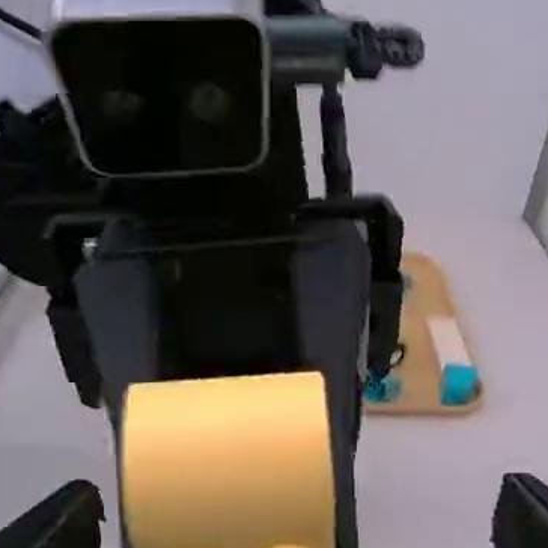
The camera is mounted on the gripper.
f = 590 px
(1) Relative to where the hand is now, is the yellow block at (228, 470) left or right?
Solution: left
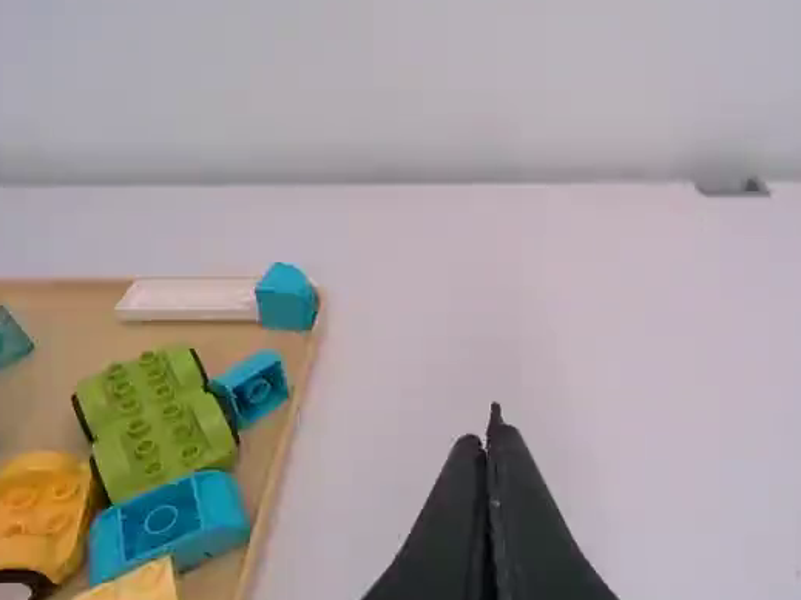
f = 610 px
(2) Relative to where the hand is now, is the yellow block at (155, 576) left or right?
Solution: left
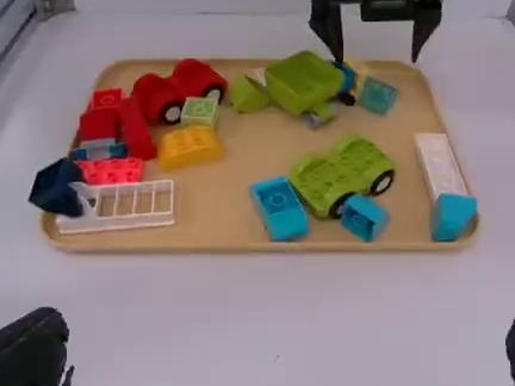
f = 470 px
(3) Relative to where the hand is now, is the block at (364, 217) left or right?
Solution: right
